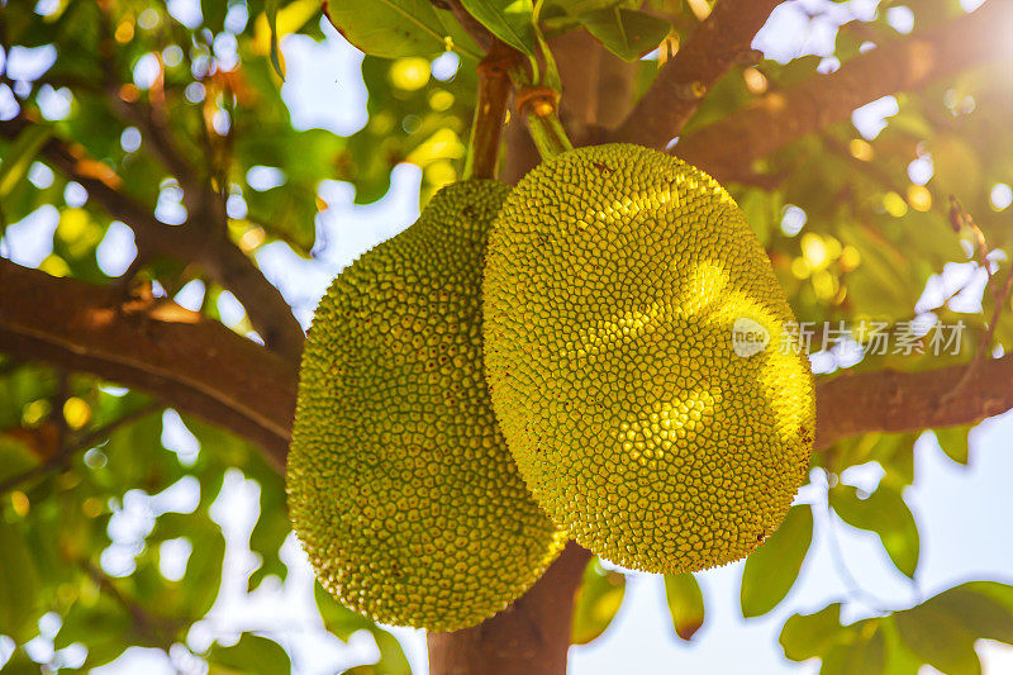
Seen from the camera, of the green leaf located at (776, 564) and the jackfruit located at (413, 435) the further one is the green leaf.
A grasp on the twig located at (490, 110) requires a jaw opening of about 2.5 centimetres.
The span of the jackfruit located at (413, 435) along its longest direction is 30.7 centimetres.
